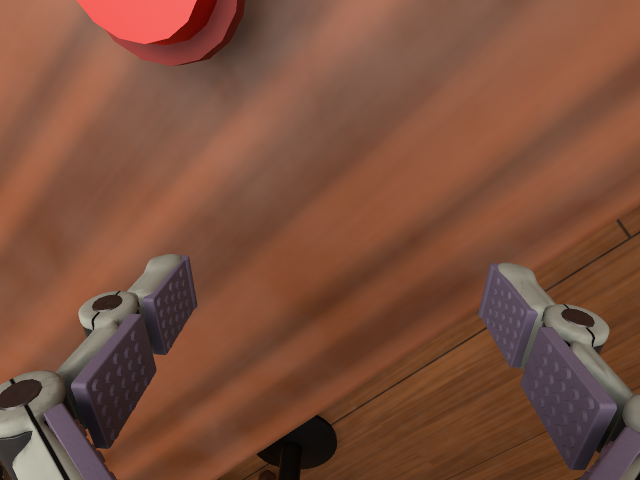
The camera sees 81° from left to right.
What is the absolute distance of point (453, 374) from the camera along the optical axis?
49.93 inches

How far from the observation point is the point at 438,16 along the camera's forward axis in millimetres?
142

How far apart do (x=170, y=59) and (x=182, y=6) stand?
2.4cm

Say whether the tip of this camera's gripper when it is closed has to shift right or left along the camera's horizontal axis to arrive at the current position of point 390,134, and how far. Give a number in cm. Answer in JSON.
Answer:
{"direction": "right", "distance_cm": 2.4}

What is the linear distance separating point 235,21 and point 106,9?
0.036 m

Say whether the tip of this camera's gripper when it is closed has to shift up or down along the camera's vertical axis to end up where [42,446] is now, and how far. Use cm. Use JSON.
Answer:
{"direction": "down", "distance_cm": 2.2}

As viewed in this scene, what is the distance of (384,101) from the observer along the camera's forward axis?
0.512 ft

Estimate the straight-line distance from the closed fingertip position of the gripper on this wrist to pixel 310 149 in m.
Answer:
0.064

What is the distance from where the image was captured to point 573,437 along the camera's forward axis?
0.086m

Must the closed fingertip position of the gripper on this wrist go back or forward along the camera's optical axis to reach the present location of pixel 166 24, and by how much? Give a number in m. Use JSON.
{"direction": "back", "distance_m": 0.039}

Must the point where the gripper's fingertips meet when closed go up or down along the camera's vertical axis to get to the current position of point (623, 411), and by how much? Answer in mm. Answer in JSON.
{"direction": "down", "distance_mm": 20}

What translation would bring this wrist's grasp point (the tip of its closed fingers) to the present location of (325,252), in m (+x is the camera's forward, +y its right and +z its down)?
(0.051, -0.003, -0.010)

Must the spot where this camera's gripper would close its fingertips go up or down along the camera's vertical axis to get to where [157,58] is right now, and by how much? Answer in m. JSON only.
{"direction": "up", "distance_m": 0.074}

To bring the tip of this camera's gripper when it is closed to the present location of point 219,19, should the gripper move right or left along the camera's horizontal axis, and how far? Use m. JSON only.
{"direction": "left", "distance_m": 0.036}

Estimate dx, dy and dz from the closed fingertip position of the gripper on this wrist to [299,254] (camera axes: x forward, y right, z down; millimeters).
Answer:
(52, -17, -9)

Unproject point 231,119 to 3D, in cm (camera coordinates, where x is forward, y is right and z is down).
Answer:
(16.2, -3.8, -5.2)

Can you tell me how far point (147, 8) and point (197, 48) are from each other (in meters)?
0.020

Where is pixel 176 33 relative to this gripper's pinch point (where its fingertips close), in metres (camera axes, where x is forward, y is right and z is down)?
(-0.037, -0.045, -0.073)

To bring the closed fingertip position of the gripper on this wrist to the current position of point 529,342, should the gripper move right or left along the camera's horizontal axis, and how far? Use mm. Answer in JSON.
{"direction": "right", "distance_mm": 56}

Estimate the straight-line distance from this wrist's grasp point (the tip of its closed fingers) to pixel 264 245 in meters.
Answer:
0.062
